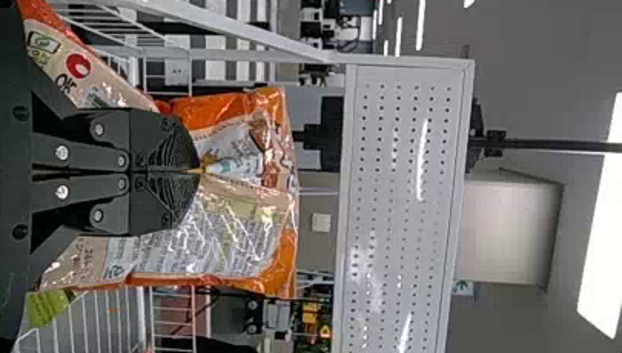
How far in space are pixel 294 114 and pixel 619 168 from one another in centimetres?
179.4

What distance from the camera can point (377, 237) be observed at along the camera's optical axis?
56.7cm

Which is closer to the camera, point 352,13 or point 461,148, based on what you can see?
point 461,148

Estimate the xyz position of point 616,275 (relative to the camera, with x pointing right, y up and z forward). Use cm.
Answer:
(150.7, -48.9, 163.5)

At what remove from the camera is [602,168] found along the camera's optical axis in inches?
72.47

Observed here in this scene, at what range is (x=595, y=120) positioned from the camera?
76.06 inches

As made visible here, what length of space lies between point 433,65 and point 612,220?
1.831 meters

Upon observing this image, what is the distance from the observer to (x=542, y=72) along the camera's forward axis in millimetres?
2448

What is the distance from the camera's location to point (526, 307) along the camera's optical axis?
2458mm

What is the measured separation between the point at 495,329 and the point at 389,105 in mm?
3088

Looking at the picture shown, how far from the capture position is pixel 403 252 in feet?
1.864

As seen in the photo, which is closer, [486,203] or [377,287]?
[377,287]

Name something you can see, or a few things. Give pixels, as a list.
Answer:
- orange plastic bag [231,241]

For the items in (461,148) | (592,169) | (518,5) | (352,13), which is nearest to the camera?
(461,148)

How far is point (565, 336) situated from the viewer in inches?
80.41

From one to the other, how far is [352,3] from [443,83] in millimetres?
9031

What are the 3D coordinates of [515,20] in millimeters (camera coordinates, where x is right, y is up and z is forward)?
(1793, 1370, 2876)

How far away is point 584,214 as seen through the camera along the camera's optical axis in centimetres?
195.3
